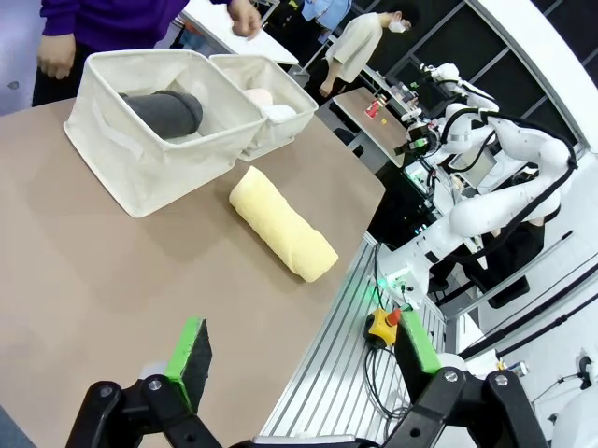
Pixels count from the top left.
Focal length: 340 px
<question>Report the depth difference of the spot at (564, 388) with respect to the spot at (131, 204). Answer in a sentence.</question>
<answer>Seen from the camera, the spot at (564, 388) lies further off than the spot at (131, 204) by about 90.7 cm.</answer>
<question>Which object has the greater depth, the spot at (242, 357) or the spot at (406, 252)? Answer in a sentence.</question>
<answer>In terms of distance to the camera, between the spot at (242, 357) and the spot at (406, 252) the larger belongs to the spot at (406, 252).</answer>
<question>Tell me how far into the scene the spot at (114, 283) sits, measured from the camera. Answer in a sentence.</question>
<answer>From the lens, the spot at (114, 283) is about 36.9 cm away.</answer>
